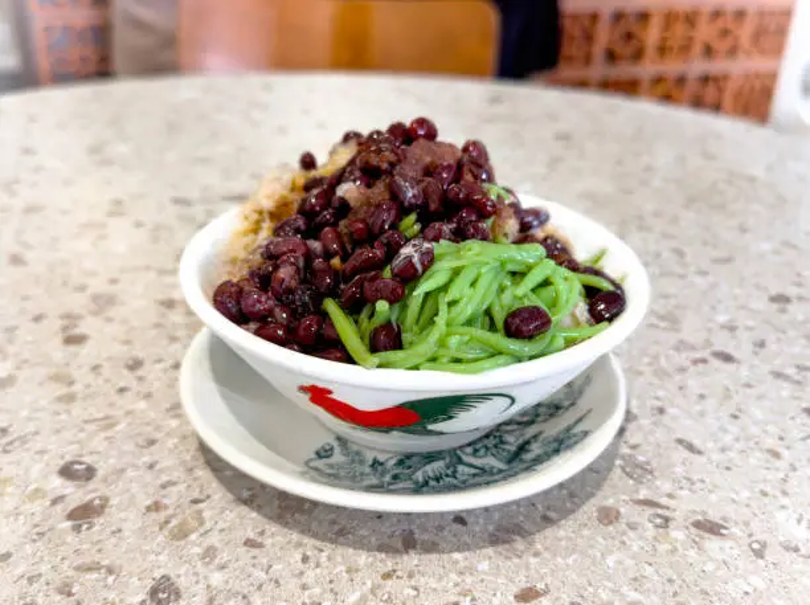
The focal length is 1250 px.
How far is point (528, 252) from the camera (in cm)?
38.6
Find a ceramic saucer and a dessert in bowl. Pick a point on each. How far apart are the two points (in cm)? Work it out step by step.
Ceramic saucer: pixel (379, 471), depth ≈ 38.7 cm
Dessert in bowl: pixel (410, 289), depth ≈ 37.7 cm
Offset across the image ≈ 5.7 cm
Depth offset = 38.7 - 37.7 = 1.0 cm
Total distance = √(offset across the image² + depth offset²) = √(5.7² + 1.0²) = 5.8 cm
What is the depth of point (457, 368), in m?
0.357
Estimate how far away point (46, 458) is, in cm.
39.8
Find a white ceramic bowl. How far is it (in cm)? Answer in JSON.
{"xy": [414, 389], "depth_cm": 35.3}
